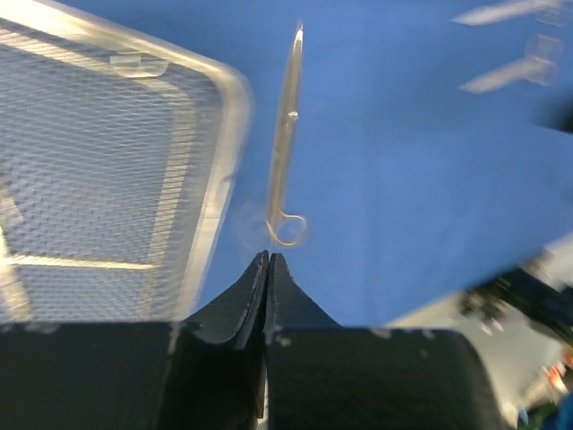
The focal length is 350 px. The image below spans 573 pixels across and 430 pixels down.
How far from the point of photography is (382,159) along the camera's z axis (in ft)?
1.250

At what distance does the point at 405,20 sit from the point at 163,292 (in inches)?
13.41

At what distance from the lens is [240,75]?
283 mm

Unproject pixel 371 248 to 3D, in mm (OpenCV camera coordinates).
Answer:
(106, 36, 430)

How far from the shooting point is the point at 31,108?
0.232m

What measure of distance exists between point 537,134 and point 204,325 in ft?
1.857

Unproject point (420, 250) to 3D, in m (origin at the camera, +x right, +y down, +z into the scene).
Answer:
(0.182, 0.042, 0.472)

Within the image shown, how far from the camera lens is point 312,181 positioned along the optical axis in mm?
353

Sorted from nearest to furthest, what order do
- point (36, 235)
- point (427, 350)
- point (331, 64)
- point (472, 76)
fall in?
1. point (427, 350)
2. point (36, 235)
3. point (331, 64)
4. point (472, 76)

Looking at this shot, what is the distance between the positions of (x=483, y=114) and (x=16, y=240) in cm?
48.8

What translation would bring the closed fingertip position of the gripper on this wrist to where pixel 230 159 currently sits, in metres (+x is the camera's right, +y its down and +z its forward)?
(-0.042, -0.069, 0.157)

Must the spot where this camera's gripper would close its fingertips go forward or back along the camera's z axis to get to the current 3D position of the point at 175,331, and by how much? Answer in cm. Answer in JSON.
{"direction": "back", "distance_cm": 11.5}

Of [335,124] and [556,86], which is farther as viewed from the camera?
[556,86]

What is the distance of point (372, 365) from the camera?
0.031 metres

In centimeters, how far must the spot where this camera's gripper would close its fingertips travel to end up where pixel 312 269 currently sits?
25.8

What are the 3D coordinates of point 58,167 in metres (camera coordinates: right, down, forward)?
(-0.164, -0.037, 0.252)

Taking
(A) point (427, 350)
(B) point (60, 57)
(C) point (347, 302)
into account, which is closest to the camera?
(A) point (427, 350)

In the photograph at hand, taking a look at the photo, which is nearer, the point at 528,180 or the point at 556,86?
the point at 556,86

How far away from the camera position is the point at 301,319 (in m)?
0.079

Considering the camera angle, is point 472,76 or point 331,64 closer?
point 331,64

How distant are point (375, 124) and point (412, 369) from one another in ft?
1.165

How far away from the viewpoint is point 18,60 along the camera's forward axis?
220 millimetres

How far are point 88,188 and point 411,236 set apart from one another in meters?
0.368

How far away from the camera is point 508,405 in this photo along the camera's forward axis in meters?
0.884

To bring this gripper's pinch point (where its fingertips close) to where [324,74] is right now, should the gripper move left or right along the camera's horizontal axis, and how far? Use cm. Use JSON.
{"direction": "right", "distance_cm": 4.1}

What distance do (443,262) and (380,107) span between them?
0.269 metres

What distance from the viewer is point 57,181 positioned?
256mm
